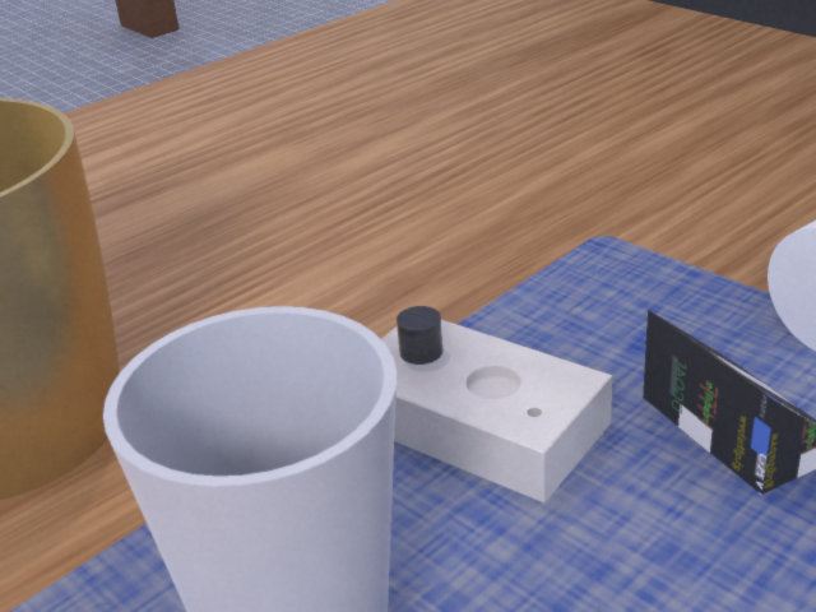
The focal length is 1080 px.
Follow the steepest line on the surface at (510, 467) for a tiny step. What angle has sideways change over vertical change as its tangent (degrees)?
about 0 deg

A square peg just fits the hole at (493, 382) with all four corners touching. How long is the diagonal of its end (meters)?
about 0.02 m

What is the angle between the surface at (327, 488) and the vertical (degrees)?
about 6 deg

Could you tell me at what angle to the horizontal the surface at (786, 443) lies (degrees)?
about 90 deg

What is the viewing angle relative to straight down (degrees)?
about 57 deg

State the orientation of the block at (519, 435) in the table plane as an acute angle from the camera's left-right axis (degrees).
about 36 deg

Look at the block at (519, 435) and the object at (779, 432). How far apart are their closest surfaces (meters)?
about 0.02 m

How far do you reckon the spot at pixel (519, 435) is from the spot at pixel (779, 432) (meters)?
about 0.08 m

